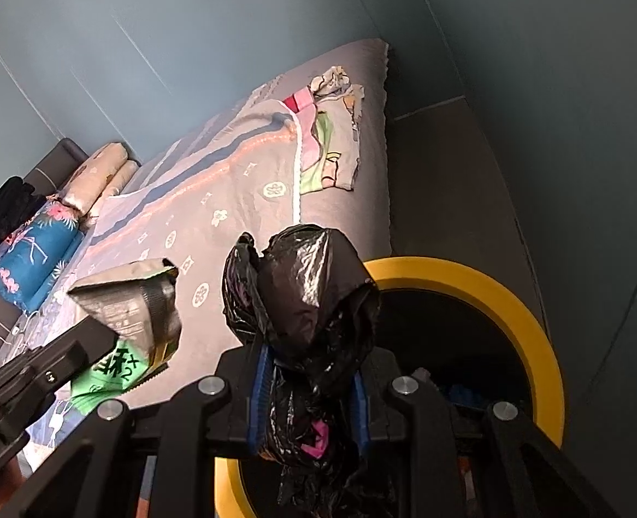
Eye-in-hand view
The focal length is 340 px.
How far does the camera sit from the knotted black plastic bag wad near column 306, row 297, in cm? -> 9.6 centimetres from the camera.
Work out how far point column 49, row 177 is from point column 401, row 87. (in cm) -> Straight line: 251.1 centimetres.
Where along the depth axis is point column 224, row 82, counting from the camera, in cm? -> Around 160.1 centimetres.
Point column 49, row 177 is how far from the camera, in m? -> Its depth is about 1.894 metres.
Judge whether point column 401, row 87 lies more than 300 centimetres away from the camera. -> No.
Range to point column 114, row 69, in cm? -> Maybe 157.2 centimetres.
